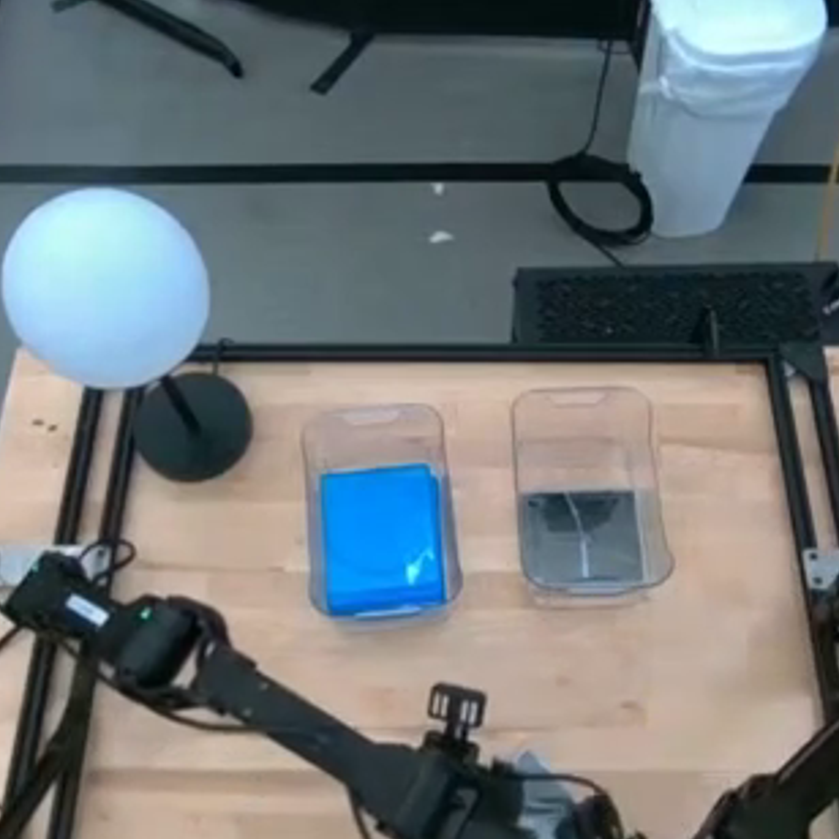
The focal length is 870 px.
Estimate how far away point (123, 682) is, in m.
0.711
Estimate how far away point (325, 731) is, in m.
0.693
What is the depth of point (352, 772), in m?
0.691
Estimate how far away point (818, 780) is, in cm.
69.3
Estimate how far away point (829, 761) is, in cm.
68.3
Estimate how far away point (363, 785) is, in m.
0.688
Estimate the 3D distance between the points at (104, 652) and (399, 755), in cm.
26.6
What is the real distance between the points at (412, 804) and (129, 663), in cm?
25.7
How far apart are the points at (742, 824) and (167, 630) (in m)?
0.511
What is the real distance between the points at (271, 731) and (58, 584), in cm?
34.1
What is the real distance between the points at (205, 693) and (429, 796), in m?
0.195
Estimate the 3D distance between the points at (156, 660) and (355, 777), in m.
0.190
